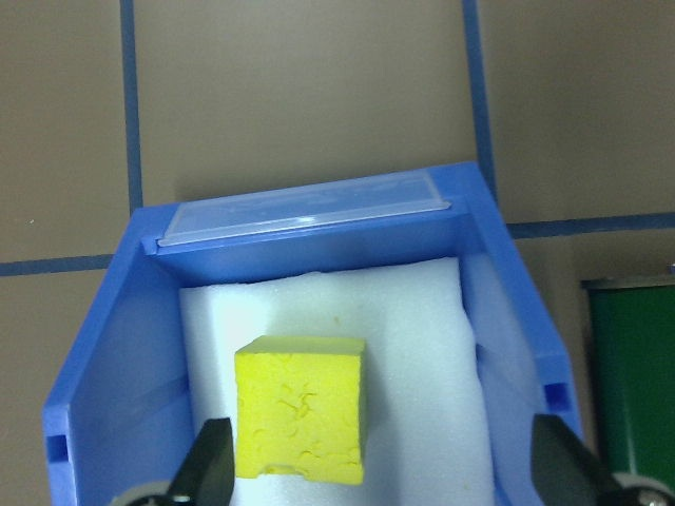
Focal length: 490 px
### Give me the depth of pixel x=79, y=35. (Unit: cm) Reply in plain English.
34.7 cm or so.

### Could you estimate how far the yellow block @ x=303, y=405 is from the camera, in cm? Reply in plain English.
Approximately 22.7 cm.

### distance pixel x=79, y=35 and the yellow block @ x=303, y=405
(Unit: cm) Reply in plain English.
30.7 cm

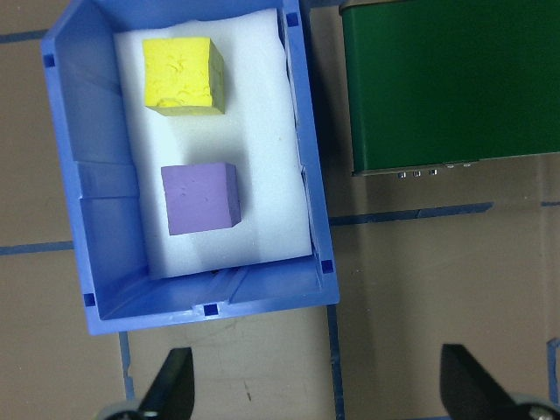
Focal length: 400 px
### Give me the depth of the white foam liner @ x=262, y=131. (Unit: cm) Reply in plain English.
41.1 cm or so.

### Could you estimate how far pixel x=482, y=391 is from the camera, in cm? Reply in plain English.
Approximately 11.1 cm.

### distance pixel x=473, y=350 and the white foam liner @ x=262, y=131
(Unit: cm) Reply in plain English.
33.4 cm

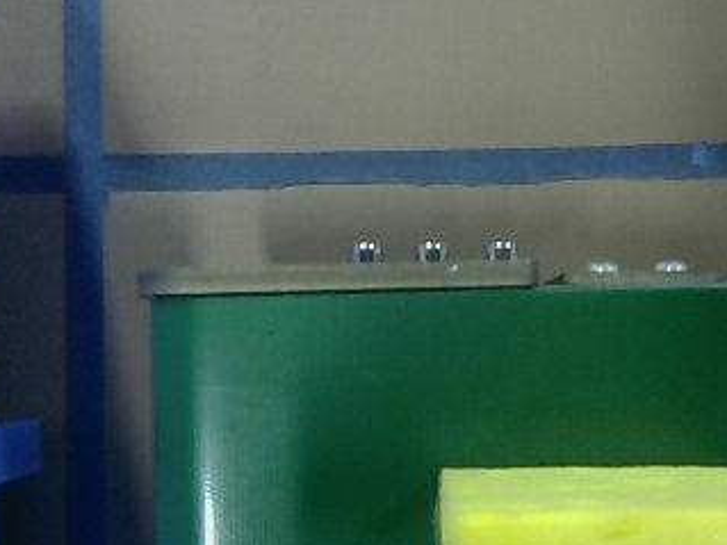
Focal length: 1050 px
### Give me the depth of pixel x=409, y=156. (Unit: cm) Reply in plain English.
31.1 cm or so.

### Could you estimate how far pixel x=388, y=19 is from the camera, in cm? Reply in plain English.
Approximately 31.4 cm.

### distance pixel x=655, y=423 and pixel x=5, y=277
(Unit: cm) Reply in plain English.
19.0 cm

